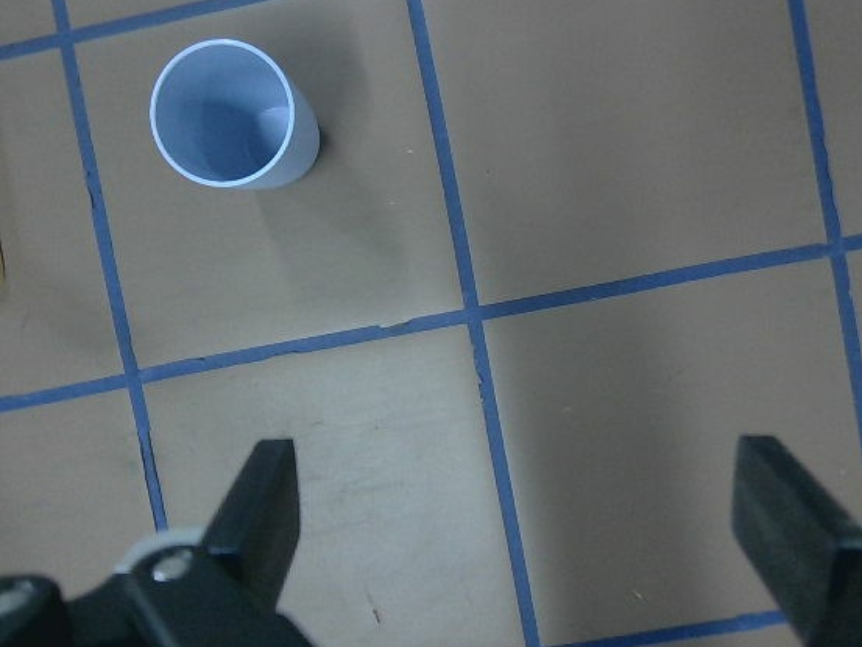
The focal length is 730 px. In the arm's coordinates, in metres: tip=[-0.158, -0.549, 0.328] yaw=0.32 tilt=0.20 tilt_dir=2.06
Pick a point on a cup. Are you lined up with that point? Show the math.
Cup: pixel (233, 125)
Where the gripper would land: (508, 329)
Gap right in the picture: about -0.174 m
Gap up in the picture: about 0.136 m
Picture right, in the arm's axes = (cos(yaw), sin(yaw)) = (cos(0.32), sin(0.32)) = (0.949, 0.315)
Picture up, in the arm's axes = (-sin(yaw), cos(yaw)) = (-0.315, 0.949)
Move = gap right * picture right + gap up * picture up = -0.174 * (0.949, 0.315) + 0.136 * (-0.315, 0.949) = (-0.208, 0.074) m
Goal = tip + move = (-0.158, -0.549) + (-0.208, 0.074) = (-0.366, -0.475) m
Length of the move = sqrt((-0.208)^2 + 0.074^2) = 0.221 m
Lined up (within 0.02 m)? 0.221 >= 0.02, so no
